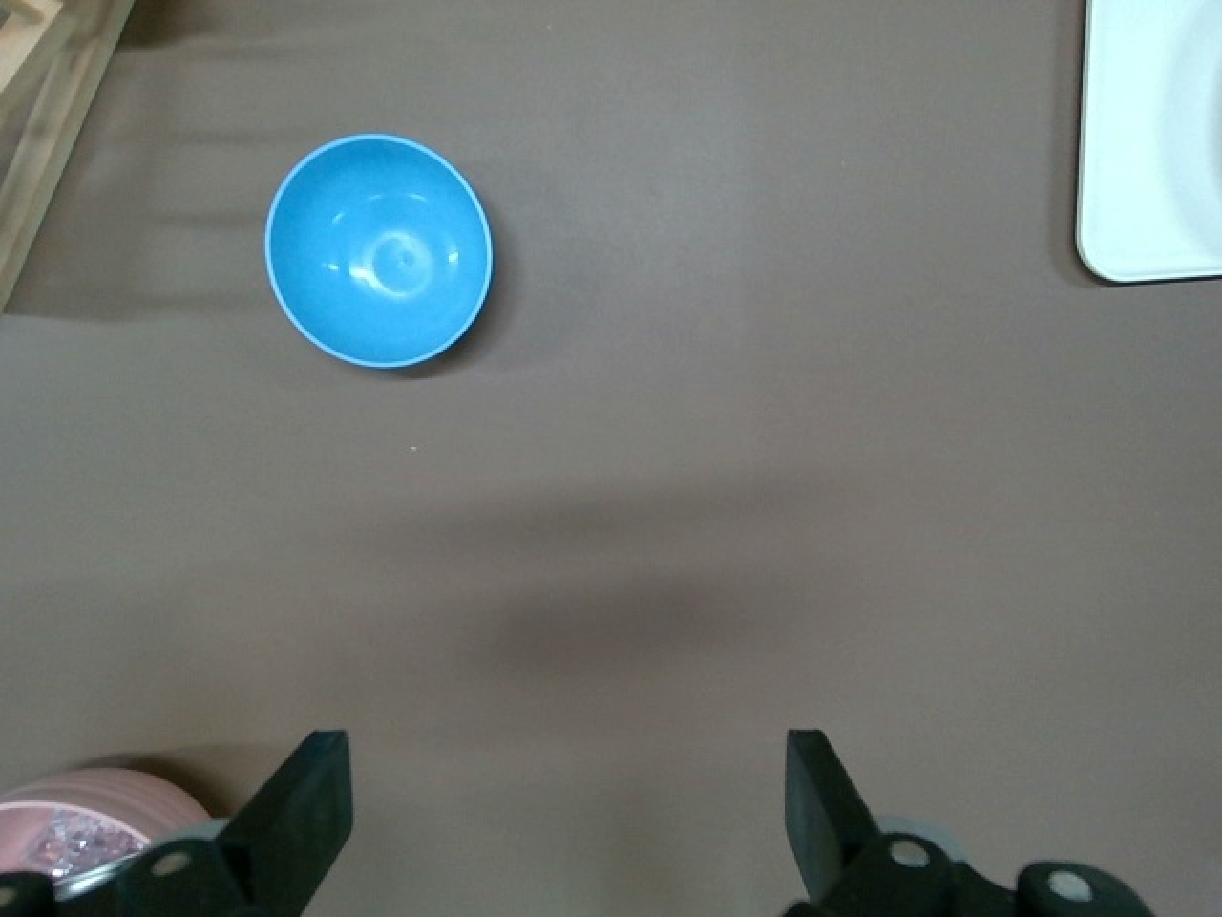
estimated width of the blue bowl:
13.4 centimetres
